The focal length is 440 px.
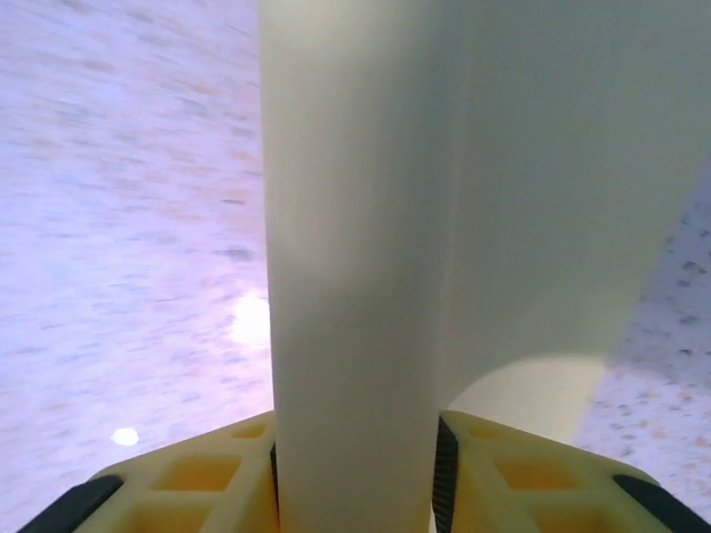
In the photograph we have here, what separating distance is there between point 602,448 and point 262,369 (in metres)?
0.102

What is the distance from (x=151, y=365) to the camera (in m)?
0.158

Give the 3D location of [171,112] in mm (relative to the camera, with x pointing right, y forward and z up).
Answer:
(-56, 129, 47)

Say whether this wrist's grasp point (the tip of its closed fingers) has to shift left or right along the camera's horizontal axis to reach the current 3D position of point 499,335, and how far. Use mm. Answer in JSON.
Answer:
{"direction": "right", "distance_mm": 36}

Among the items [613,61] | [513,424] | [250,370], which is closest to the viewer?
[613,61]

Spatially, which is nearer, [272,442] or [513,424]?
[272,442]

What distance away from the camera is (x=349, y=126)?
57 mm

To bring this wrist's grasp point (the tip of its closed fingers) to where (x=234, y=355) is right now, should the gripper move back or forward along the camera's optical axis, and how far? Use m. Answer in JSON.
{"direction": "forward", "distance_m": 0.052}

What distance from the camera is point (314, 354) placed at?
2.56 inches

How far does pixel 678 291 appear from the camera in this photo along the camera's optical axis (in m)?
0.101

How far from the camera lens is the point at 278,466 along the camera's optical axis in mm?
76

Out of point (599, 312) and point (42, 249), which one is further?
point (42, 249)

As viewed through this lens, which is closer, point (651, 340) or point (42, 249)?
point (651, 340)

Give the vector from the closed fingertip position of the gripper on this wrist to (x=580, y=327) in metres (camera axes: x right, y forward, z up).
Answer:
(0.055, 0.016, 0.021)

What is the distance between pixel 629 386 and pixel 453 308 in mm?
49

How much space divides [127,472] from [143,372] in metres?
0.105

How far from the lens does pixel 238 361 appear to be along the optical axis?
0.145 meters

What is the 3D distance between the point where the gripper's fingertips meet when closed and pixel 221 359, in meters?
0.072

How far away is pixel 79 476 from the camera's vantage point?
0.187 m

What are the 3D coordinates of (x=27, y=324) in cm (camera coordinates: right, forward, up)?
(-13.2, 17.3, -2.2)

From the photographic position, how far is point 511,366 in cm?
11.6

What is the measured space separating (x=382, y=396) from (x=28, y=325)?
6.78 inches

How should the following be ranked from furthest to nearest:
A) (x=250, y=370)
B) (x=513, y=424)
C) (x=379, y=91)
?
1. (x=250, y=370)
2. (x=513, y=424)
3. (x=379, y=91)

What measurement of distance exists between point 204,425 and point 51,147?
11.0 cm

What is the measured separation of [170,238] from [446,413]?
10.3 centimetres

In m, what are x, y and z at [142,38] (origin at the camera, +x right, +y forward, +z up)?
(-0.063, 0.126, 0.068)

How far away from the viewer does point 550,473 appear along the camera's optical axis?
68 millimetres
